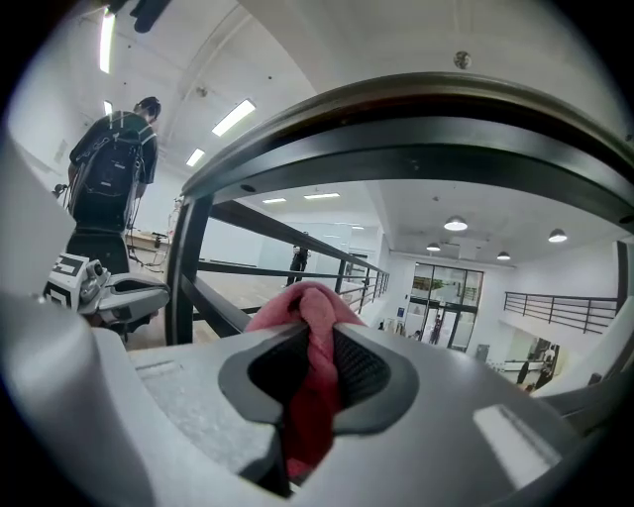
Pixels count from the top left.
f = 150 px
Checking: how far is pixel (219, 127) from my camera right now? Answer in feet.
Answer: 5.9 ft.
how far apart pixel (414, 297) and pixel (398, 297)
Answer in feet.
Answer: 2.4 ft.
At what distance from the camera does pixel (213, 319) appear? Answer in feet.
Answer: 0.5 ft.
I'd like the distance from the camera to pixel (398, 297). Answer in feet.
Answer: 19.5 ft.
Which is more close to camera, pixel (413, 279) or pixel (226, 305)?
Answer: Pixel (226, 305).
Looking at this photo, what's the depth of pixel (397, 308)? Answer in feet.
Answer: 19.2 ft.
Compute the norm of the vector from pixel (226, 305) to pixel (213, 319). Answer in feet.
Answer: 0.1 ft.
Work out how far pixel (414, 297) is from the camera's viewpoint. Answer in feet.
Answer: 18.9 ft.
